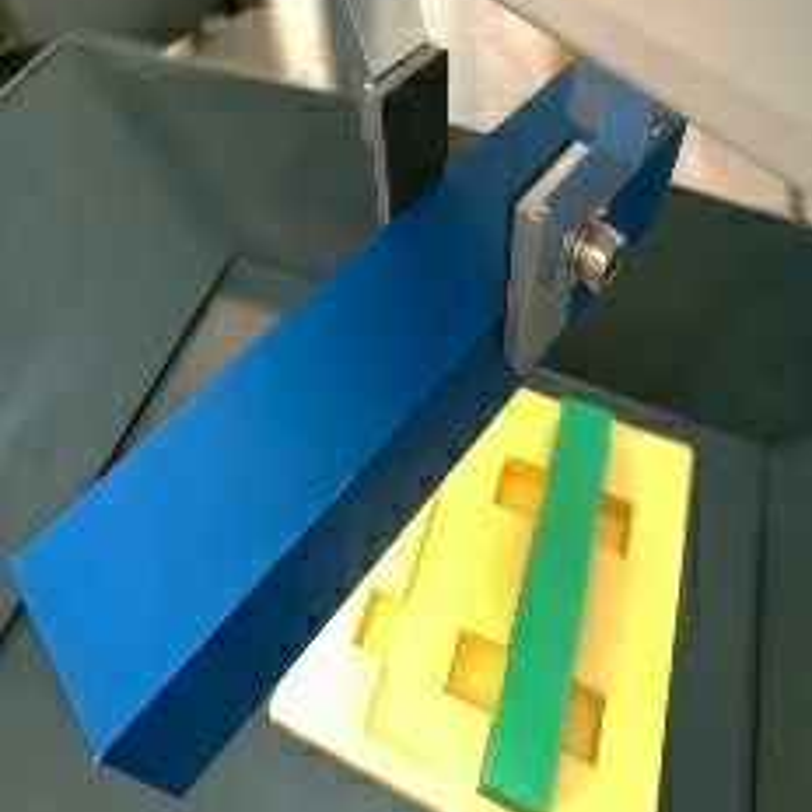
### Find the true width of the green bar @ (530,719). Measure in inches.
1.5 inches.

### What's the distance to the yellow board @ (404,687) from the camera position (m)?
0.343 metres.

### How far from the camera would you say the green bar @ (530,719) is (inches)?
12.0 inches.

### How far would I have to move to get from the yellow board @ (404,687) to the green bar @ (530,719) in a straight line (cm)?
8.2 centimetres.

